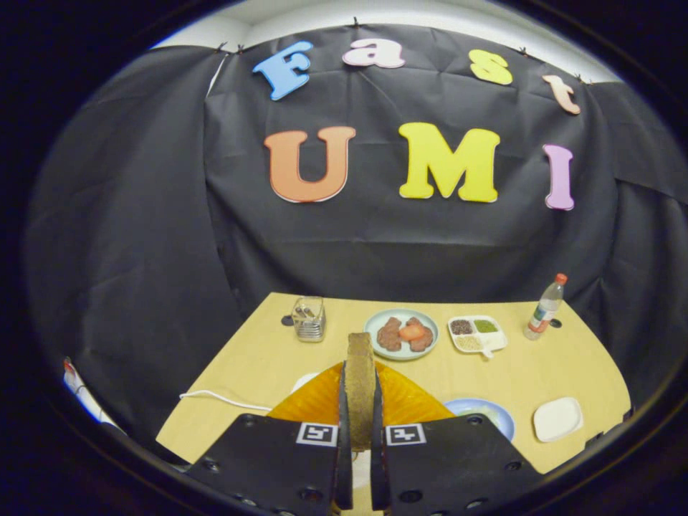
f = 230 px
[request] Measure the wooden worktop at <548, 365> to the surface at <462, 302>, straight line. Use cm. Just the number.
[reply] 49.4
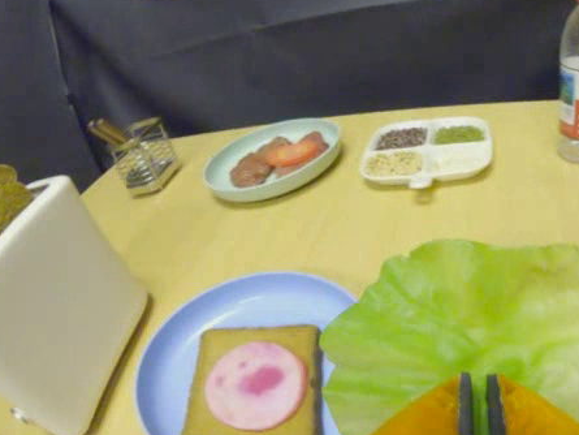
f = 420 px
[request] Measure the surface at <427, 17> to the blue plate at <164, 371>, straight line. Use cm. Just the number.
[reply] 73.5
